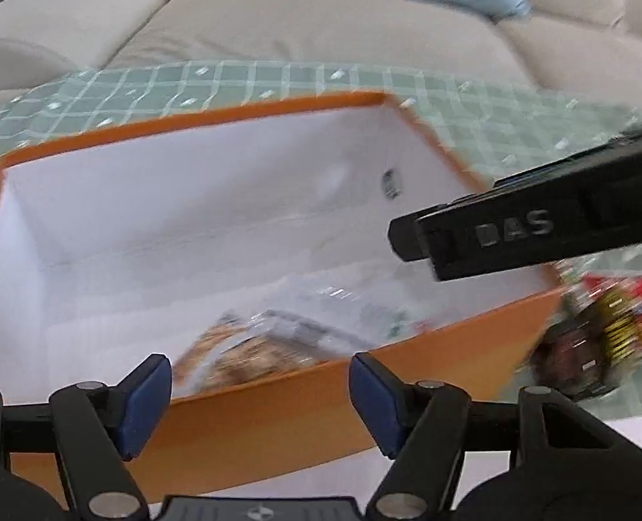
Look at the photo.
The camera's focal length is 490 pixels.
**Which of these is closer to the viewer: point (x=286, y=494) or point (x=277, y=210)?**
point (x=286, y=494)

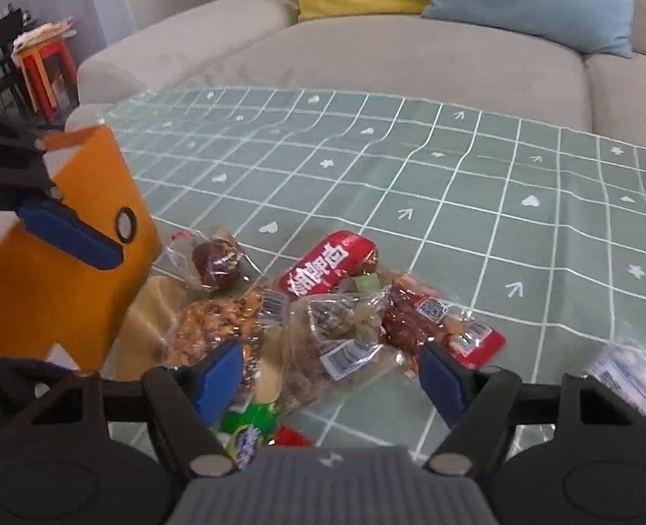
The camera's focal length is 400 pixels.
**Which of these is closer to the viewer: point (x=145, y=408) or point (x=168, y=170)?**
point (x=145, y=408)

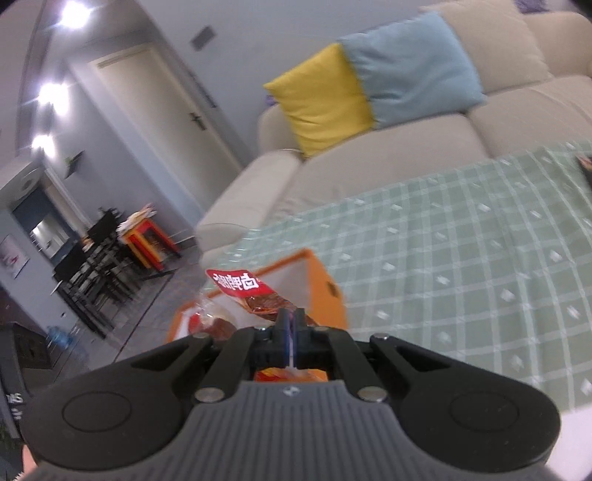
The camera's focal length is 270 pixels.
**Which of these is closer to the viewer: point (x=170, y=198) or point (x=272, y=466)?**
point (x=272, y=466)

